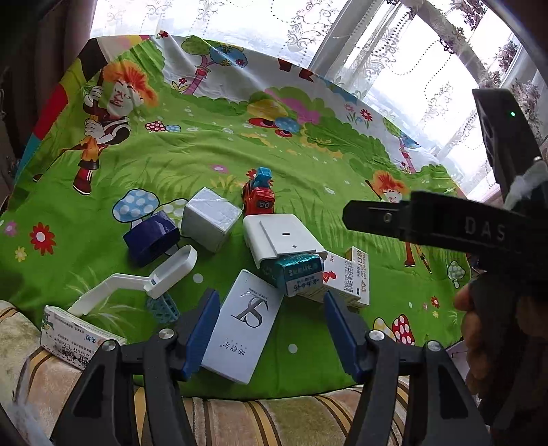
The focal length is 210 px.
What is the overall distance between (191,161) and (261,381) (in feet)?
0.888

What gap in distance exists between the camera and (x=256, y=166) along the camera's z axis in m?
0.304

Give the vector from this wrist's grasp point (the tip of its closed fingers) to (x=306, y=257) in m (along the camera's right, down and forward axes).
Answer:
(0.027, -0.020, 0.025)

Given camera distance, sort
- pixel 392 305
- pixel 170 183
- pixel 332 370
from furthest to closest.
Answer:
1. pixel 392 305
2. pixel 170 183
3. pixel 332 370

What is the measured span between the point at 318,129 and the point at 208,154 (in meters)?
0.282

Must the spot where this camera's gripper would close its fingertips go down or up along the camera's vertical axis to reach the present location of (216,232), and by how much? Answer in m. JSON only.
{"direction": "up", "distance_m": 0.039}

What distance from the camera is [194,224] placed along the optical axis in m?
0.184

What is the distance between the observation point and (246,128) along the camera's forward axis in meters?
0.360

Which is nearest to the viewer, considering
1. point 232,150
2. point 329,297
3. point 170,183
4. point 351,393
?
point 329,297

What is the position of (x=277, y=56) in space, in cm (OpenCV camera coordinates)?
(1.9, -47.0, 40.0)

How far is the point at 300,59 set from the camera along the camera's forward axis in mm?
412

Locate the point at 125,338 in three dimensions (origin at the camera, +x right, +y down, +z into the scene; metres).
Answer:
(-0.117, 0.081, 0.127)

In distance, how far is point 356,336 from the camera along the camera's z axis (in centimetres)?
7.3

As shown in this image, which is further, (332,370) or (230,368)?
(332,370)

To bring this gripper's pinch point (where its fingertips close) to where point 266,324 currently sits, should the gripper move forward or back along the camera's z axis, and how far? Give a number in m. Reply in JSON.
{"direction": "forward", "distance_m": 0.020}

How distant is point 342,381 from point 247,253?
174 millimetres

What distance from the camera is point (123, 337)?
0.126 metres

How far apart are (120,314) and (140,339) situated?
0.027 m

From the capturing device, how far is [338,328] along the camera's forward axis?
0.277 ft

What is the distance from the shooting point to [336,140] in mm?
440

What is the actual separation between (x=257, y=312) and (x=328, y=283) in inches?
2.90

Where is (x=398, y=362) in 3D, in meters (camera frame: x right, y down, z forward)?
(0.046, 0.044, 0.055)

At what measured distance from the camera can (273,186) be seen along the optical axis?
295 mm

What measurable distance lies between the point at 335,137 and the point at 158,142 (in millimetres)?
381

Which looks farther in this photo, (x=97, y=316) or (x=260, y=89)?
(x=260, y=89)

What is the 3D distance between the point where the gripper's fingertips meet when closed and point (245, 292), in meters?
0.035

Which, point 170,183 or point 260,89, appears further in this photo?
point 260,89
